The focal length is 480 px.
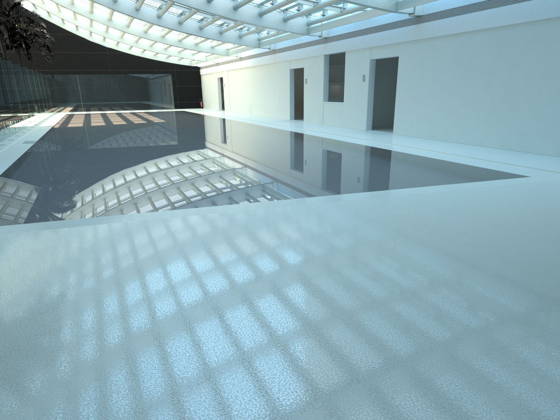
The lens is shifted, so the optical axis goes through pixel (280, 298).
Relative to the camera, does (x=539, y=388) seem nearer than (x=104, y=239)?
Yes

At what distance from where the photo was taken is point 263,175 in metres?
8.65

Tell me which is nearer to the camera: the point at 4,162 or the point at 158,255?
the point at 158,255

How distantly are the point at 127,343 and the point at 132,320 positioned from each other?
0.32m

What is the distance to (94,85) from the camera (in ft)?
120

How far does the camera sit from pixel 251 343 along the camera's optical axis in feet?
9.27

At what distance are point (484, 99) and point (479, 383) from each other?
11340 mm

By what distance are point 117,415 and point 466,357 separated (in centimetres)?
185

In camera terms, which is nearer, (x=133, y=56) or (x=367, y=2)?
(x=367, y=2)

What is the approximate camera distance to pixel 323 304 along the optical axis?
130 inches

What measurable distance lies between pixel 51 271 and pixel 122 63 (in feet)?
131

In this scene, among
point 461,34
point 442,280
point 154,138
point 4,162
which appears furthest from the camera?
point 154,138

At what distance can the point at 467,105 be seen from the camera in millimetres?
12176

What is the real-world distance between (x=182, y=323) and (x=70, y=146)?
12788 millimetres

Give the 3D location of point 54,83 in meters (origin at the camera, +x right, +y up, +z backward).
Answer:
(-16.87, 16.11, -35.75)

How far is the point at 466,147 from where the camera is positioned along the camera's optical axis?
1167 cm

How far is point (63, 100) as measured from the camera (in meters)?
36.4

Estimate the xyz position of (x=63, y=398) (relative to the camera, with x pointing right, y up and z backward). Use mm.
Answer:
(-1061, -492, -2339)

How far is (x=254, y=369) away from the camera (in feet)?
8.40

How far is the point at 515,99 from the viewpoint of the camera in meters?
10.8

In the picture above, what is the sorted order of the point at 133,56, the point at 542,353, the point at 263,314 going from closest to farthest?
the point at 542,353, the point at 263,314, the point at 133,56

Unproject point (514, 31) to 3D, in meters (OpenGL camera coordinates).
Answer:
(5.18, 5.90, -10.54)

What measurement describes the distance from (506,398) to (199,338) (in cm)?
170
